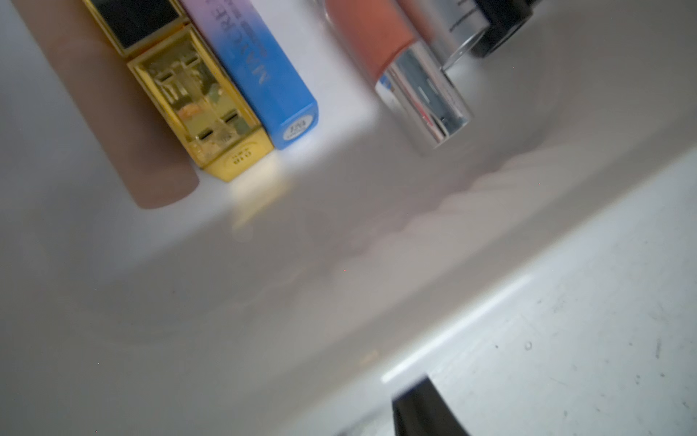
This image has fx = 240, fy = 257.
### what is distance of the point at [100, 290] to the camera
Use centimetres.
8.8

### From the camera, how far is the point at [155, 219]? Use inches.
3.6

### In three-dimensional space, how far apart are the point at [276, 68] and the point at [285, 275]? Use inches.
2.7

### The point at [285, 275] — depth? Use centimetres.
9.5

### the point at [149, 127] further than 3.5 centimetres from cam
Yes

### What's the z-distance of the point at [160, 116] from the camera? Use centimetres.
8.1

